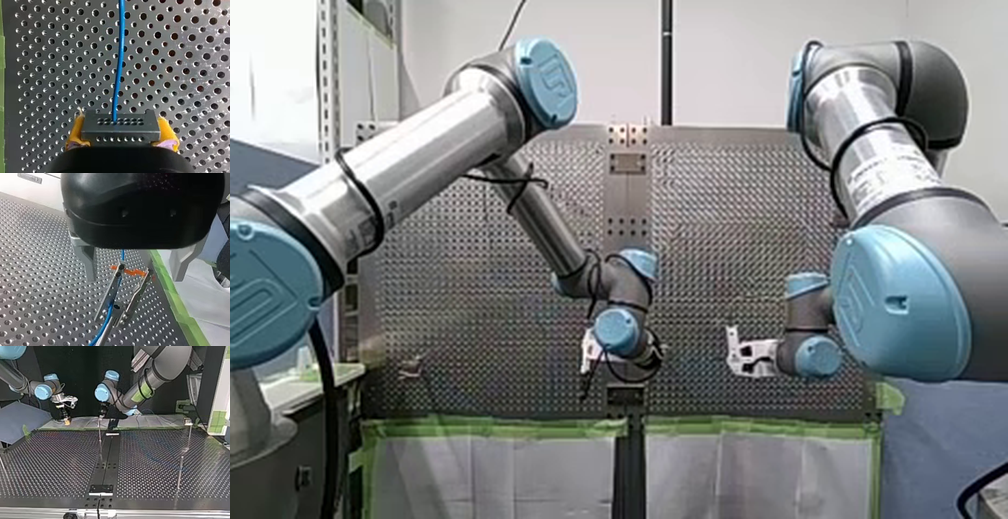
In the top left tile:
Operator: How much farther from the viewer is pixel 36,124 than the connector near 120,127 in cm? Number only.
Robot: 23.1
Operator: What's the distance from my viewpoint to pixel 145,132 in cm? Number only.
Robot: 10.1
Operator: Which object, pixel 122,84 or pixel 151,119, has more distance to the camera?
Robot: pixel 122,84
Operator: Estimate the distance from the camera to pixel 0,127. I need it in cm. Number only.
Robot: 35.1
